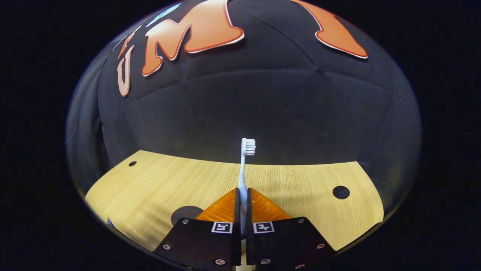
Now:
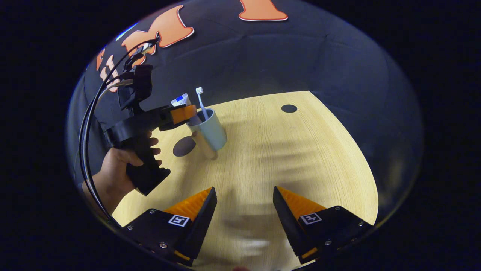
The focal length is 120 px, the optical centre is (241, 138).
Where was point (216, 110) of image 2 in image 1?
[243, 177]
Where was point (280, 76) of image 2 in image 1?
[339, 143]
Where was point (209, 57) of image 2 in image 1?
[257, 92]
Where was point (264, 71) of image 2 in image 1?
[326, 134]
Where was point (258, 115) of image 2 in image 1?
[307, 204]
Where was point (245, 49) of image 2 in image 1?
[314, 95]
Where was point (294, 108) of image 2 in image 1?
[347, 192]
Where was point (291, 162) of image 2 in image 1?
out of view
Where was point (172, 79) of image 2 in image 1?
[190, 111]
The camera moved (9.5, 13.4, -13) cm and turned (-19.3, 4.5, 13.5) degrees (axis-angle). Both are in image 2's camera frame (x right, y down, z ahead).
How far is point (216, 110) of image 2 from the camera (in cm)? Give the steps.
Same point in image 1: (243, 177)
Lens distortion: too large to triangulate
Depth ≈ 46.2 cm
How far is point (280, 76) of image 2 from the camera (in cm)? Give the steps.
Same point in image 1: (339, 143)
Lens distortion: too large to triangulate
Depth ≈ 38.9 cm
